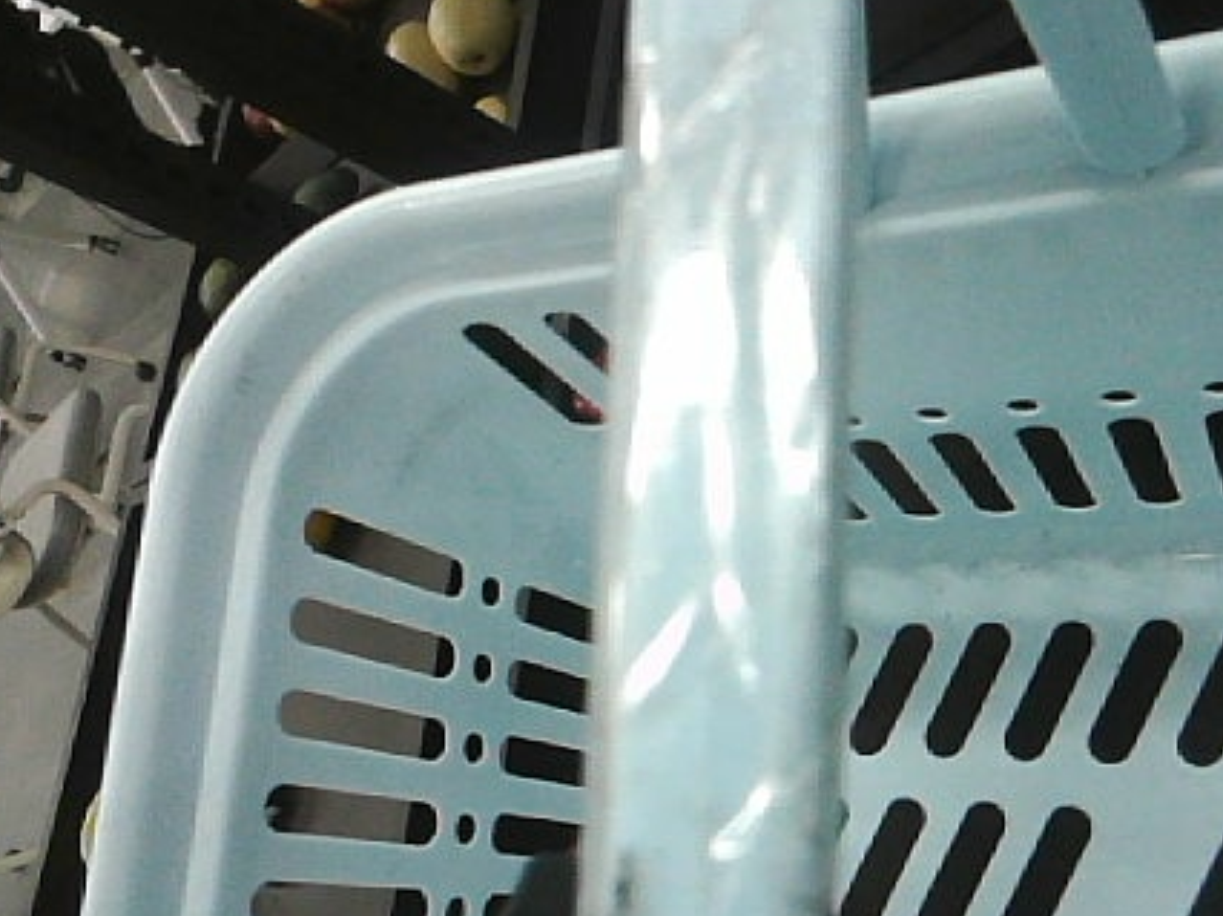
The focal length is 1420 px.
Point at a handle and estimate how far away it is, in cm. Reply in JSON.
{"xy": [724, 538], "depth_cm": 8.1}
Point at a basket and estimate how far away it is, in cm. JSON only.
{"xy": [239, 480], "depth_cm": 23.8}
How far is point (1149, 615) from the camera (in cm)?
30.5
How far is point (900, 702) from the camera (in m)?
0.328
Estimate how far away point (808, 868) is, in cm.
7.7
